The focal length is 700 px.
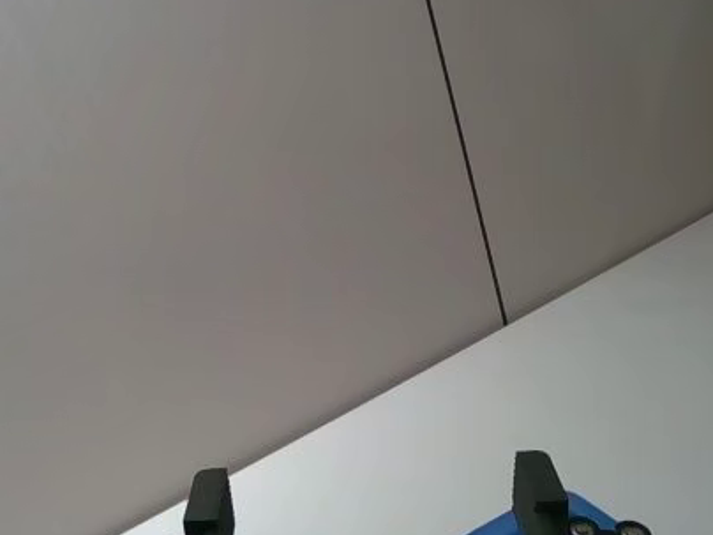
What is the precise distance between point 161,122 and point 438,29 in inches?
9.73

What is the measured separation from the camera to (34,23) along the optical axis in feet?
1.436

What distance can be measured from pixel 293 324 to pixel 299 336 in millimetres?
12

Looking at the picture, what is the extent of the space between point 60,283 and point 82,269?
0.017 m

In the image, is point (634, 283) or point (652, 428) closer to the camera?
point (652, 428)

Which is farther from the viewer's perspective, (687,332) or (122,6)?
(687,332)

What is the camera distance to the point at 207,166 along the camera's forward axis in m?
0.508

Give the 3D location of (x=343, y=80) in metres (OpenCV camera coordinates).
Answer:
(-0.011, -0.148, 0.548)

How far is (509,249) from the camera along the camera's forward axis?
2.160ft

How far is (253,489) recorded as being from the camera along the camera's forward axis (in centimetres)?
53.1

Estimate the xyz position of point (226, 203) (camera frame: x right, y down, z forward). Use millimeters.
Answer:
(-98, -48, 520)

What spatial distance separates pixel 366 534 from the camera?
45.4 centimetres

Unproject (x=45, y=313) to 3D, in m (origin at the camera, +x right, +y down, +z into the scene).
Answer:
(-0.214, 0.031, 0.471)

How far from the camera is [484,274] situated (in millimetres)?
650

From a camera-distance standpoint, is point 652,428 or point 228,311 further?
point 228,311

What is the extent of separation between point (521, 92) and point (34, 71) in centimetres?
40.7

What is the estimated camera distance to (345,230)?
57.1 cm

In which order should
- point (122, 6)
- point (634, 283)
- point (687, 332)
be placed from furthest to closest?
1. point (634, 283)
2. point (687, 332)
3. point (122, 6)

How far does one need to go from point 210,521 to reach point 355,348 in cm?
43.8

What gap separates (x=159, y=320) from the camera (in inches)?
20.12

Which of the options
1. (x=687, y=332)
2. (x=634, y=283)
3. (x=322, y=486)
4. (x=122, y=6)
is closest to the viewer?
(x=122, y=6)

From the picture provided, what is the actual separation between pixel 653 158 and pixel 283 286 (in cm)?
42.4

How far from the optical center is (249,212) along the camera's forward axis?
530 mm
